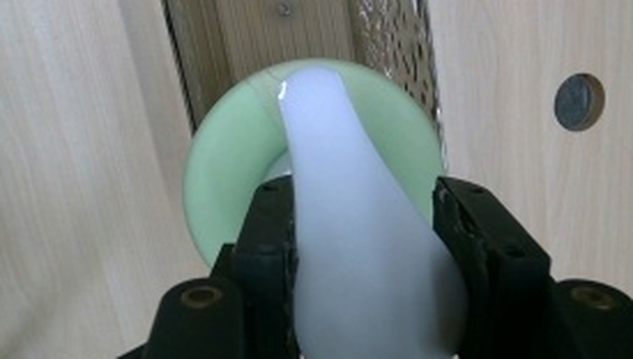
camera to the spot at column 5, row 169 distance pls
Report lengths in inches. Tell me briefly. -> The camera is 13.9 in from the spot at column 5, row 169.
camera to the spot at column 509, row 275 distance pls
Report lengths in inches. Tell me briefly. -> The camera is 3.0 in from the spot at column 509, row 275.
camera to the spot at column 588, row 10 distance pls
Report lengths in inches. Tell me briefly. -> The camera is 16.1 in from the spot at column 588, row 10.
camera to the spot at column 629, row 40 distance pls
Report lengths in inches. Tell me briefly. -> The camera is 16.6 in from the spot at column 629, row 40.
